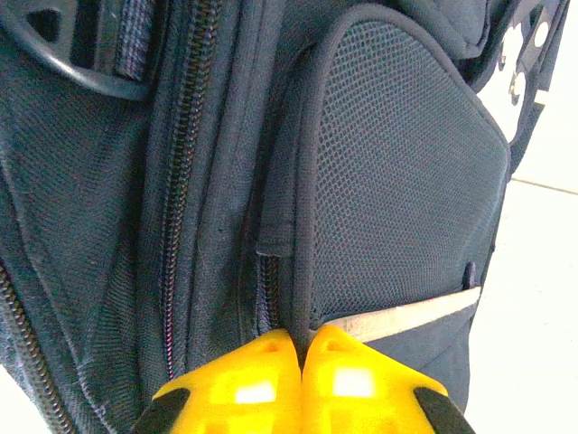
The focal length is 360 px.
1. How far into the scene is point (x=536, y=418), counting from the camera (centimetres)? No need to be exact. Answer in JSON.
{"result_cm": 55}
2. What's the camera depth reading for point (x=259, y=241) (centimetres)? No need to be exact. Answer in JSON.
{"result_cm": 10}
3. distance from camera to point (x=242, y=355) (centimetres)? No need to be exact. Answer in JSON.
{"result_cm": 8}
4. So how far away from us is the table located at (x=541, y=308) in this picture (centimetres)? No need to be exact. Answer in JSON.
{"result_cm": 60}
